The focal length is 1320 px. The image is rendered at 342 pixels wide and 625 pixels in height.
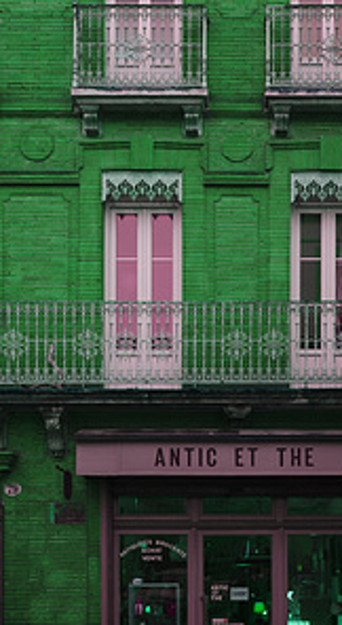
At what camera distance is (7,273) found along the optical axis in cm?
1559

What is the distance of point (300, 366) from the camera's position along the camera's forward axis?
15.5 meters

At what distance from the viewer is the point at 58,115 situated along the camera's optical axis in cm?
1553

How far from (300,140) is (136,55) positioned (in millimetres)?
2206

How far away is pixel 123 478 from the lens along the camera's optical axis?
15.5m

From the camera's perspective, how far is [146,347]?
15.4 m

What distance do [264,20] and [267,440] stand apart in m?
4.92

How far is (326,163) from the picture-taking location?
15.6m

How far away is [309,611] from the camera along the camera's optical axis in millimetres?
15844

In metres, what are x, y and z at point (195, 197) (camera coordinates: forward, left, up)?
(15.66, -0.29, 1.37)

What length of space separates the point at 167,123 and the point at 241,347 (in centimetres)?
278

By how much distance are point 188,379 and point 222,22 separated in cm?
426

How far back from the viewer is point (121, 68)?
50.6ft

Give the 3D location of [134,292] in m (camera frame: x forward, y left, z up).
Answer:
(15.66, 0.44, 0.24)

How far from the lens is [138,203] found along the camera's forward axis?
1577 cm

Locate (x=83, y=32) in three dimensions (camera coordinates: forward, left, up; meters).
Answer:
(15.35, 1.03, 3.31)

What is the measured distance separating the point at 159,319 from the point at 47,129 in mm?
2623

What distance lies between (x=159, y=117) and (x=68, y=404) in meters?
3.54
